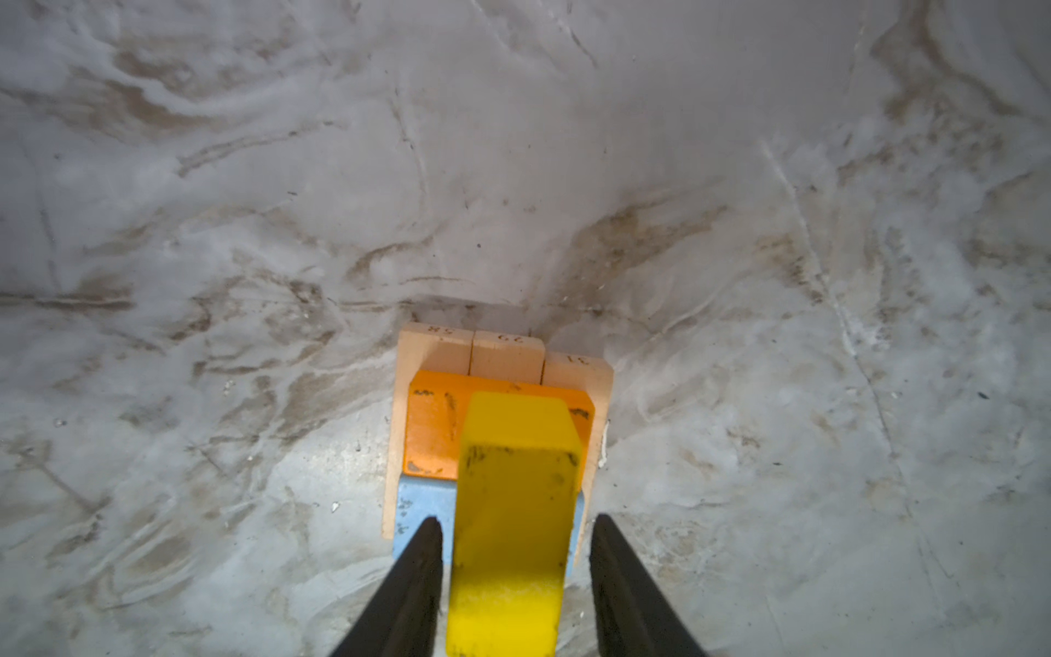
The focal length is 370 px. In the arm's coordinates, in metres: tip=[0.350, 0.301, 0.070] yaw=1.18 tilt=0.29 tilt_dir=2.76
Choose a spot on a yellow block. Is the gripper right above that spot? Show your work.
Yellow block: at (520, 441)
Where the gripper would land: (512, 539)
Offset right in the picture ≈ 0.002 m
Offset up in the picture ≈ 0.028 m
Picture right, in the arm's axes = (cos(yaw), sin(yaw)) = (cos(1.18), sin(1.18)) = (0.381, 0.925)
Picture up, in the arm's axes = (-sin(yaw), cos(yaw)) = (-0.925, 0.381)
Move = offset right × picture right + offset up × picture up = 0.002 × (0.381, 0.925) + 0.028 × (-0.925, 0.381) = (-0.025, 0.013) m
New position = tip + move = (0.350, 0.301) + (-0.025, 0.013) = (0.325, 0.314) m
Distance to move = √((-0.025)² + 0.013²) = 0.028 m
Lined up (within 0.02 m)? 0.028 ≥ 0.02, so no
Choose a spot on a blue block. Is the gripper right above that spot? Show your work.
Blue block: at (425, 496)
Where the gripper would land: (512, 539)
Offset right in the picture ≈ -0.028 m
Offset up in the picture ≈ -0.003 m
Picture right, in the arm's axes = (cos(yaw), sin(yaw)) = (cos(1.18), sin(1.18)) = (0.381, 0.925)
Picture up, in the arm's axes = (-sin(yaw), cos(yaw)) = (-0.925, 0.381)
Move = offset right × picture right + offset up × picture up = -0.028 × (0.381, 0.925) + (-0.003) × (-0.925, 0.381) = (-0.008, -0.027) m
New position = tip + move = (0.350, 0.301) + (-0.008, -0.027) = (0.342, 0.274) m
Distance to move = √((-0.008)² + (-0.027)²) = 0.028 m
Lined up (within 0.02 m)? 0.028 ≥ 0.02, so no
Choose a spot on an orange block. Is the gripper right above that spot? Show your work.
Orange block: at (439, 393)
Where the gripper would land: (512, 539)
Offset right in the picture ≈ -0.023 m
Offset up in the picture ≈ 0.029 m
Picture right, in the arm's axes = (cos(yaw), sin(yaw)) = (cos(1.18), sin(1.18)) = (0.381, 0.925)
Picture up, in the arm's axes = (-sin(yaw), cos(yaw)) = (-0.925, 0.381)
Move = offset right × picture right + offset up × picture up = -0.023 × (0.381, 0.925) + 0.029 × (-0.925, 0.381) = (-0.036, -0.010) m
New position = tip + move = (0.350, 0.301) + (-0.036, -0.010) = (0.314, 0.291) m
Distance to move = √((-0.036)² + (-0.010)²) = 0.037 m
Lined up (within 0.02 m)? 0.037 ≥ 0.02, so no
